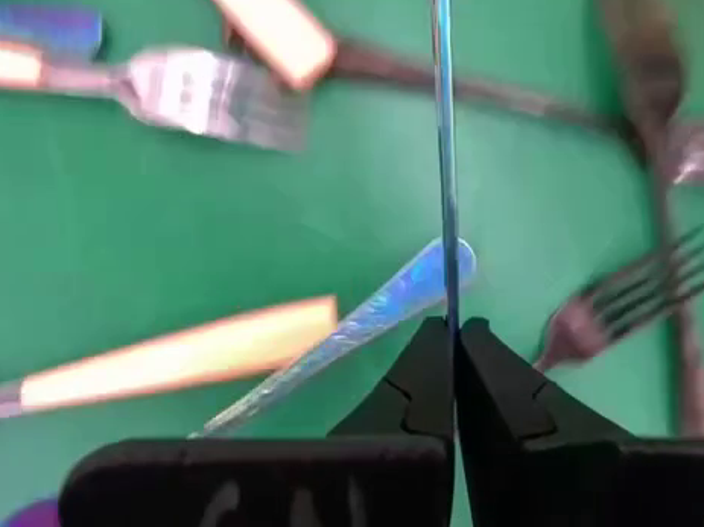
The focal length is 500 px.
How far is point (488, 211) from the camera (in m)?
0.205
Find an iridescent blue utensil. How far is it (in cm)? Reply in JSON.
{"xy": [414, 290], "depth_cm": 20.0}
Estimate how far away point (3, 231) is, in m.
0.187
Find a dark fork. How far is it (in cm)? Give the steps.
Pixel: (627, 299)
Edge pixels: (608, 275), (638, 328)
Size in pixels = sqrt((638 - 608)**2 + (328 - 275)**2) = 61 px
Actual size ~ 2.6 cm
Depth = focal length * actual size / size in pixels = 500 * 2.6 / 61 = 21.3 cm
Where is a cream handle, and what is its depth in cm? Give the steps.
Pixel: (244, 345)
Edge pixels: (22, 396), (335, 324)
Size in pixels = sqrt((335 - 22)**2 + (396 - 324)**2) = 321 px
Actual size ~ 12.1 cm
Depth = focal length * actual size / size in pixels = 500 * 12.1 / 321 = 18.8 cm
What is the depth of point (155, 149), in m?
0.192
